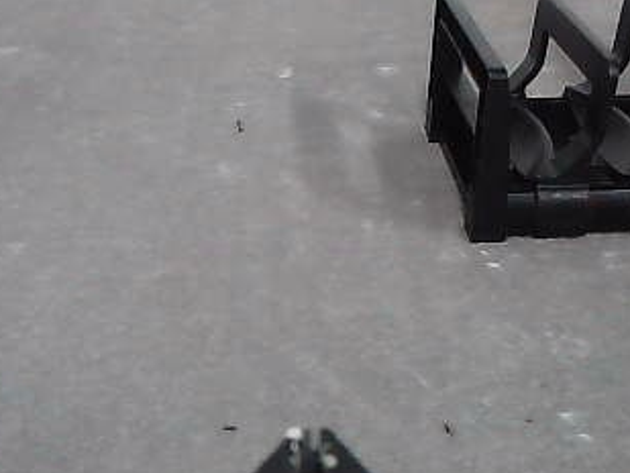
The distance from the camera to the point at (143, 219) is 42.4 cm.
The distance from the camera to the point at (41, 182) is 45.4 cm.
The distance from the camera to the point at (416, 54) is 61.4 cm.
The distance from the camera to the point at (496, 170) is 39.5 cm.
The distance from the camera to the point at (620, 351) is 34.1 cm.
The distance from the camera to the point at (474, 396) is 31.9 cm.
